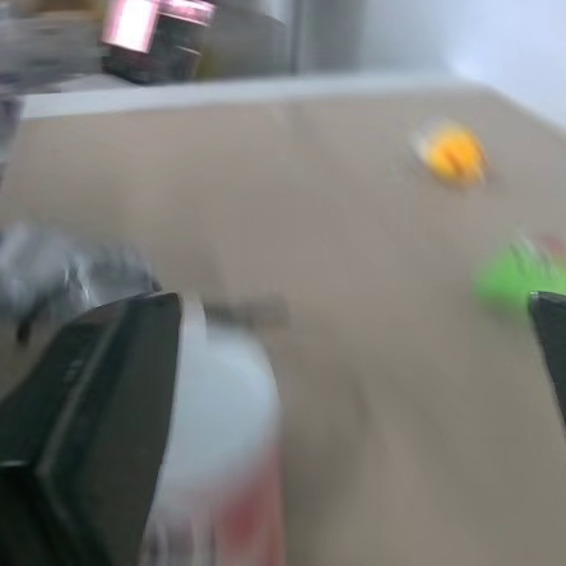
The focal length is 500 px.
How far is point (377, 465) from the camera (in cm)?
30.6
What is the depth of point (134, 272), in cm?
33.6
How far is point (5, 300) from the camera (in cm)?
31.5
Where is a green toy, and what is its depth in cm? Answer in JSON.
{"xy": [556, 265], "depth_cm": 39.3}
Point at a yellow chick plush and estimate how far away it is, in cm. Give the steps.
Position in the image: (451, 151)
Endpoints: (440, 129), (468, 185)
Apparent size = sqrt((468 - 440)^2 + (185 - 129)^2) = 63 px
Actual size: about 7.5 cm
Depth = focal length * actual size / apparent size = 500 * 7.5 / 63 = 59.5 cm
